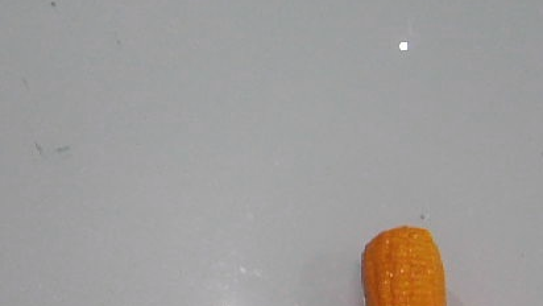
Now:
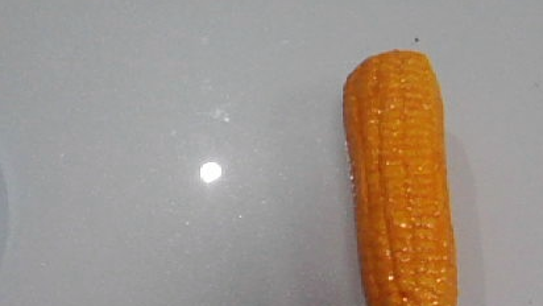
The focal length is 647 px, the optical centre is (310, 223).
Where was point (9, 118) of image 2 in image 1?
[83, 273]
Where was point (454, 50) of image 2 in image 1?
[452, 225]
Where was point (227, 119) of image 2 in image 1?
[264, 277]
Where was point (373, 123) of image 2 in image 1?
[386, 283]
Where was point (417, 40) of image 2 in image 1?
[422, 217]
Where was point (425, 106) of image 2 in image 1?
[428, 270]
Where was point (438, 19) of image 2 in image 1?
[438, 200]
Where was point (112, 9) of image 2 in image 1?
[173, 187]
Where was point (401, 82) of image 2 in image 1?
[409, 252]
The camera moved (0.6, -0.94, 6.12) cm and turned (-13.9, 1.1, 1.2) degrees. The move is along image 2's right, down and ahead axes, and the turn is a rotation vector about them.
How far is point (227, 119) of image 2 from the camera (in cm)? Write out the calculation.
Match in image 1: (264, 277)
Lens distortion: small
Without the rotation = (264, 277) rotated by (13.9, -1.1, -1.2) degrees = (250, 120)
Disparity in x = 250 − 227 = 23 px
Pixels from centre = 250 − 310 = -60 px
Depth = (focal length × move right − pixels from centre × move ahead) ÷ disparity = (647 × 0.6 − (-60) × 6.12) ÷ 23 = (388.2 − (-367.2)) ÷ 23 = 755.4 ÷ 23 = 32.8 cm
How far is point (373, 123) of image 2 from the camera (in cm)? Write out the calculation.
Match in image 1: (386, 283)
Lens distortion: small
Without the rotation = (386, 283) rotated by (13.9, -1.1, -1.2) degrees = (373, 124)
Disparity in y = 124 − 123 = 1 px, too small to triangulate
Depth by eye ≈ 27.0 cm
